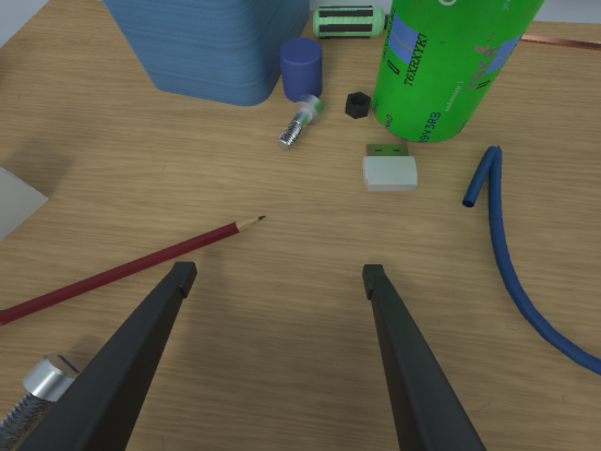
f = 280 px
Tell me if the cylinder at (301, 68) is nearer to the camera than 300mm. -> Yes
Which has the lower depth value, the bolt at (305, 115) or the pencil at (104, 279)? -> pencil
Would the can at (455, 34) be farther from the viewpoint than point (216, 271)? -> No
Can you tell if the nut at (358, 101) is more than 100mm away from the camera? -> Yes
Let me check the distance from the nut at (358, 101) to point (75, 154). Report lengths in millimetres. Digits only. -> 195
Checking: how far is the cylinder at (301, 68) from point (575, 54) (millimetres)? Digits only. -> 225
